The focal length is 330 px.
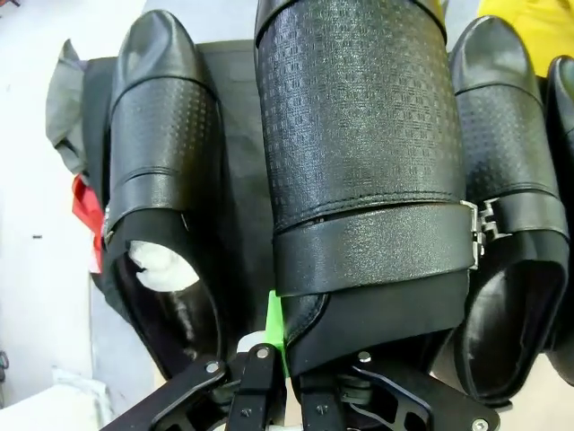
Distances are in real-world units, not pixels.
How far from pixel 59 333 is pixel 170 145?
171.5 cm

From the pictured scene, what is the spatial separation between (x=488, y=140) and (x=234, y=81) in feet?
0.595

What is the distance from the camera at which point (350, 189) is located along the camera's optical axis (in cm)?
8.8

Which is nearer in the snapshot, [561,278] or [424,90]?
[424,90]

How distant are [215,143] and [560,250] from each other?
221mm

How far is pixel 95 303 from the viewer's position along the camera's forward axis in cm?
129.6

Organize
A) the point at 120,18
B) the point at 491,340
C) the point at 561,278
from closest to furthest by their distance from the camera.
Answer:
the point at 561,278
the point at 491,340
the point at 120,18

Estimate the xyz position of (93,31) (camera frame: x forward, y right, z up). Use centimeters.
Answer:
(145.2, -116.8, 112.0)

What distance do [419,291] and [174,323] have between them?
18.7 cm

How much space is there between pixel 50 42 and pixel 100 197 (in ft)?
5.974

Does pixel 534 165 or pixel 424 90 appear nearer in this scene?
pixel 424 90

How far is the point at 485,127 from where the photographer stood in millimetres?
169

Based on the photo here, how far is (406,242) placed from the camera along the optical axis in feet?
0.275

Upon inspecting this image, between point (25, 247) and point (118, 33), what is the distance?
4.265 feet

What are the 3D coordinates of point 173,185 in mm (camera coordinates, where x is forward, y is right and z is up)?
(168, -63, 19)

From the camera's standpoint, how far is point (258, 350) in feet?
0.353

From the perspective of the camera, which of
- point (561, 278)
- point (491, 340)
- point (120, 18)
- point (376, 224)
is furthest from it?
point (120, 18)

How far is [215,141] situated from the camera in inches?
8.35

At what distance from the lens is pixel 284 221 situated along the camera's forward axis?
9.9cm

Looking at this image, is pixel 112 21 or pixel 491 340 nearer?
pixel 491 340

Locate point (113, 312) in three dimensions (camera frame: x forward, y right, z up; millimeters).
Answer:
(1281, -797, -412)

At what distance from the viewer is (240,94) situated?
9.05 inches

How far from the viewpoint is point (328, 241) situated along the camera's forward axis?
0.089 metres
